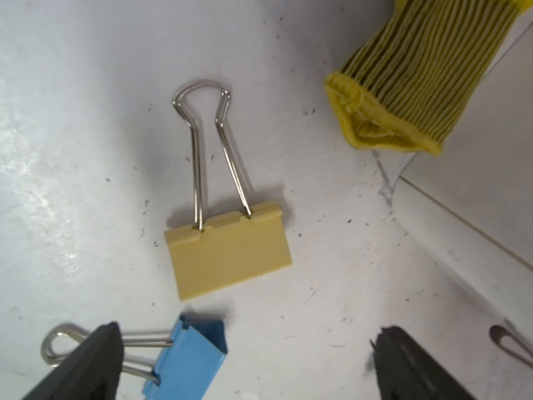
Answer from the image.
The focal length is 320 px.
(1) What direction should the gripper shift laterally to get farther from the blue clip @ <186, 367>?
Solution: right
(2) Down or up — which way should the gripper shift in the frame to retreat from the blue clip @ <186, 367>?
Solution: up
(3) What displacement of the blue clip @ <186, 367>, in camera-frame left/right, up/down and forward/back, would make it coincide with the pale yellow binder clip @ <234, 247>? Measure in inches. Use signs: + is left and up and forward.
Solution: -1.0, 2.4, -0.8
